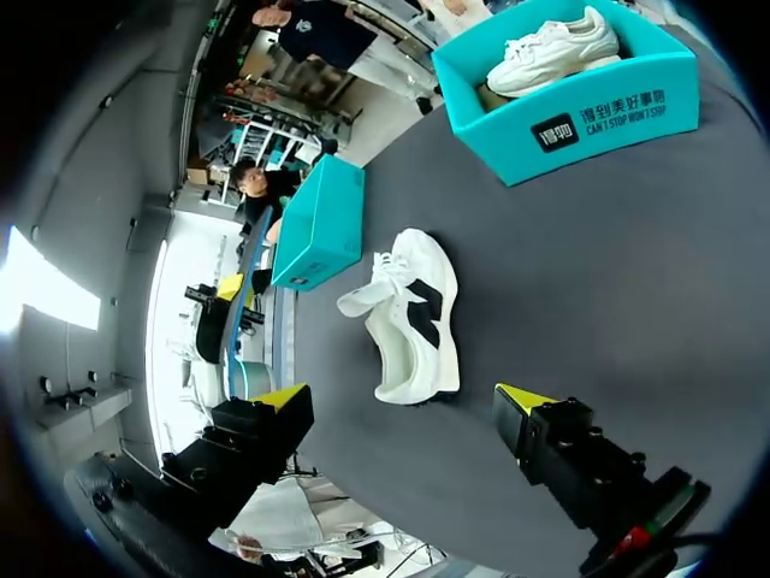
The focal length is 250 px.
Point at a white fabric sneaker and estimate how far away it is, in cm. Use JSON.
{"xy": [410, 295], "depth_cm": 36.3}
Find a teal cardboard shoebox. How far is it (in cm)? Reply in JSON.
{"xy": [531, 127], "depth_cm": 21.9}
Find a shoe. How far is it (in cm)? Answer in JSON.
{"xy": [424, 102], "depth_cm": 170.0}
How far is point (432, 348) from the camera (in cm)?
34.5
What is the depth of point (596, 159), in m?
0.234
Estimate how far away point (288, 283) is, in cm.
78.5
